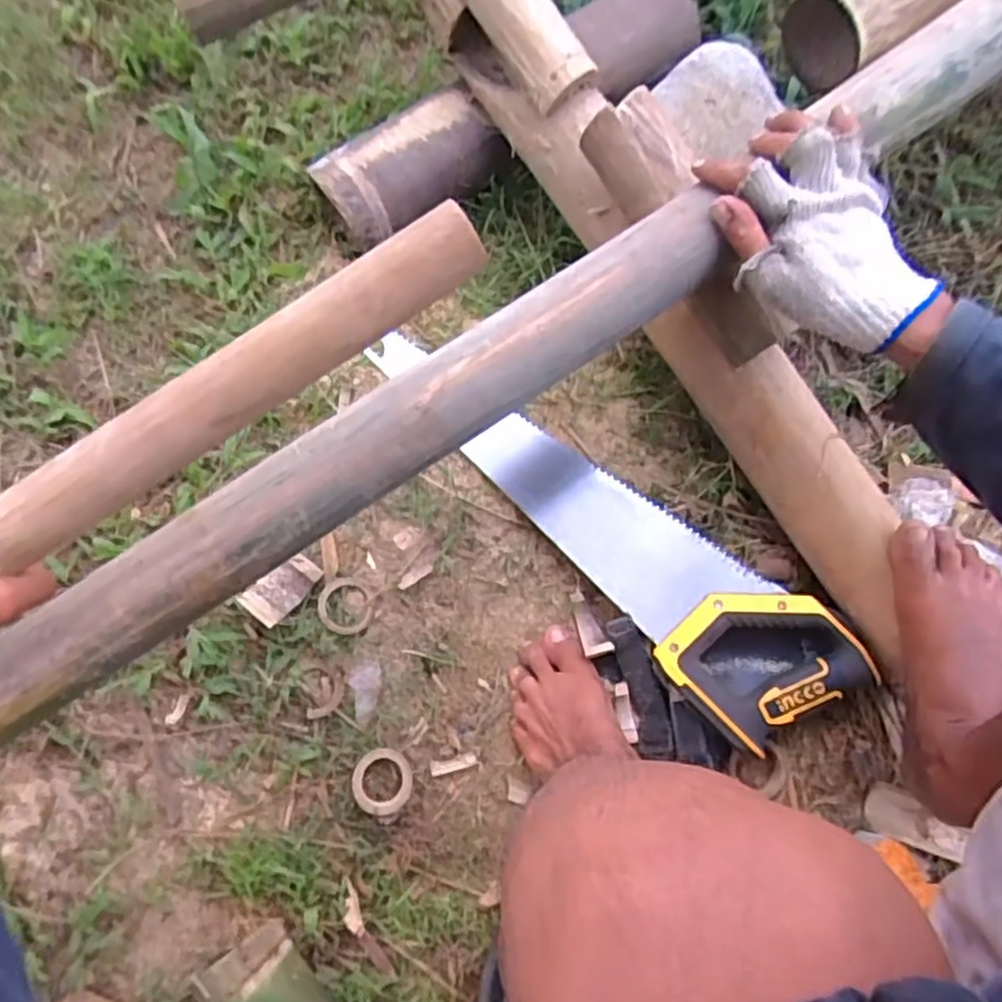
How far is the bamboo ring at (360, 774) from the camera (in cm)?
62.7
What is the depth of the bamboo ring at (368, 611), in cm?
66.5
